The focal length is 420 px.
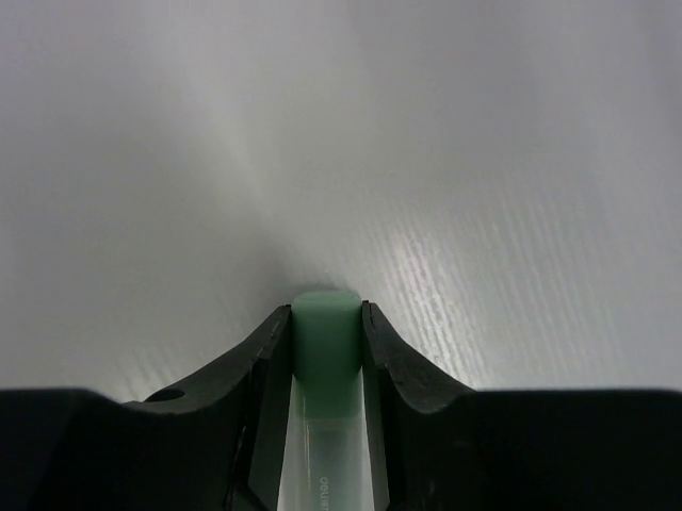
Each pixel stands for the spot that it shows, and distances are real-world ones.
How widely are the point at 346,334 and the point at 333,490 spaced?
53mm

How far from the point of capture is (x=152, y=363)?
0.462 ft

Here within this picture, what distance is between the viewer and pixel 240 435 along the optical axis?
6.7 cm

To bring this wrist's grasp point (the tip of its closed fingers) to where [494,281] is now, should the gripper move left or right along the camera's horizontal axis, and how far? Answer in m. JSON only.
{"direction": "right", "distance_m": 0.063}

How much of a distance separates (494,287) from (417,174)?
52mm

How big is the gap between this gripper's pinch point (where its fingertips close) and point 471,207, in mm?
65

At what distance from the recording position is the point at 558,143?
15.8cm

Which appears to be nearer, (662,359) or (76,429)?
(76,429)

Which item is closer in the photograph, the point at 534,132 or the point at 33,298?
the point at 33,298

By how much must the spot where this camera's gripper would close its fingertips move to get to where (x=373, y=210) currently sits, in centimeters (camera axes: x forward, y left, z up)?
(0.0, -1.6, 3.6)

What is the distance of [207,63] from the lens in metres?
0.136

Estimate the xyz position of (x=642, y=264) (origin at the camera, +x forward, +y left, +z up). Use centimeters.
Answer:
(16.9, -12.1, -0.2)

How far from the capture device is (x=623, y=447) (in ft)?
0.100

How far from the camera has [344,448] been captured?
0.136 metres

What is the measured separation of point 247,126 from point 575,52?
0.409 feet

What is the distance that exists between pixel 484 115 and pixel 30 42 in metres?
0.150

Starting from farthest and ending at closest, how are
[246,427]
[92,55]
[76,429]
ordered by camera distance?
[92,55] > [246,427] > [76,429]

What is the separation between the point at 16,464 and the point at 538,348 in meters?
0.169

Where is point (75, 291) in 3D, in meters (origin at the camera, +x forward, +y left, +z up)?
(0.136, 0.087, -0.011)

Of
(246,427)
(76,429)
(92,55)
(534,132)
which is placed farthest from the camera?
(534,132)

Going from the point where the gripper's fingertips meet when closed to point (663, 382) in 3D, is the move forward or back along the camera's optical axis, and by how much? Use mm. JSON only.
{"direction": "forward", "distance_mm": 26}

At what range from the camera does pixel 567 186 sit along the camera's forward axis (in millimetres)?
160

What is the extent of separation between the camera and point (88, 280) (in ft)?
0.447

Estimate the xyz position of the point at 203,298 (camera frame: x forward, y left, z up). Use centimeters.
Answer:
(14.2, 4.7, -1.4)

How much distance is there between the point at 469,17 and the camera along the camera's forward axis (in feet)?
0.488

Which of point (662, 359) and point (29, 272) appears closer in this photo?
point (29, 272)

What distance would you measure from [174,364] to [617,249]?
0.567ft
